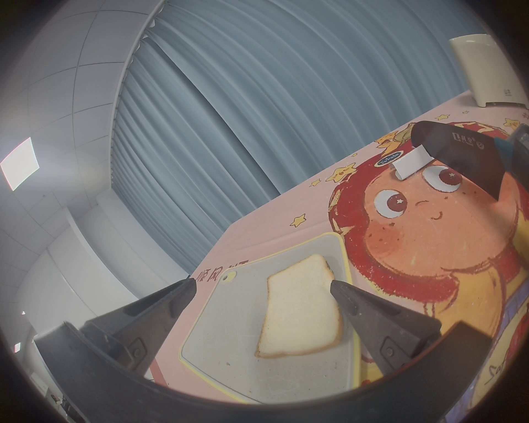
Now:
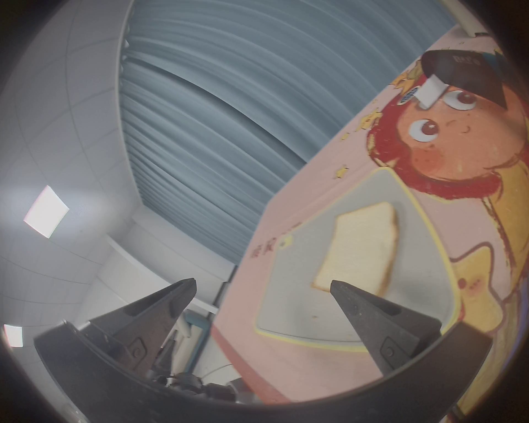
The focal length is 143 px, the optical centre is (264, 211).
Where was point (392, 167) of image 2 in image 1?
[343, 235]
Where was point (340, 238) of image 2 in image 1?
[271, 296]
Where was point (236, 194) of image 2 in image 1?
[204, 205]
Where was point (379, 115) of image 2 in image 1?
[353, 171]
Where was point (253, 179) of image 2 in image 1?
[225, 196]
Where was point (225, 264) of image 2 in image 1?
[179, 272]
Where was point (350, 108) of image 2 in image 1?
[334, 153]
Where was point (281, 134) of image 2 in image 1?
[262, 160]
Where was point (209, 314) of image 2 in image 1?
hidden
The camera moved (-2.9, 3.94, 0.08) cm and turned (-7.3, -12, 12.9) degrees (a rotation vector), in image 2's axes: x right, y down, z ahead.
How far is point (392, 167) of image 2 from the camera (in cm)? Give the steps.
In image 1: (343, 235)
Lens distortion: too large to triangulate
Depth by eye ≈ 13.9 cm
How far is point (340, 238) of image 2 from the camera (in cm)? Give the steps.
In image 1: (271, 296)
Lens distortion: too large to triangulate
Depth by eye ≈ 15.2 cm
